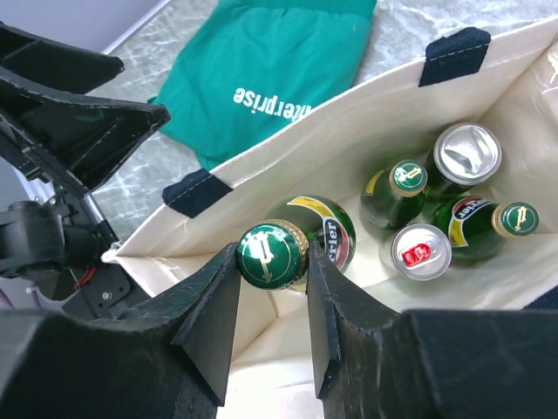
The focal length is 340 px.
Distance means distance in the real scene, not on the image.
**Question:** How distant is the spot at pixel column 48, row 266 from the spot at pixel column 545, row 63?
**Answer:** Best guess: 51.9 cm.

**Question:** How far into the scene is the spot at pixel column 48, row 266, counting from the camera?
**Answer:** About 40.8 cm.

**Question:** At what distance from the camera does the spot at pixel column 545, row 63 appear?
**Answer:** Looks like 22.2 cm.

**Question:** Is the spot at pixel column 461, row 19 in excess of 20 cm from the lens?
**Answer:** Yep.

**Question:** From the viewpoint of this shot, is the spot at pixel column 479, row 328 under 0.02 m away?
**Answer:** Nope.

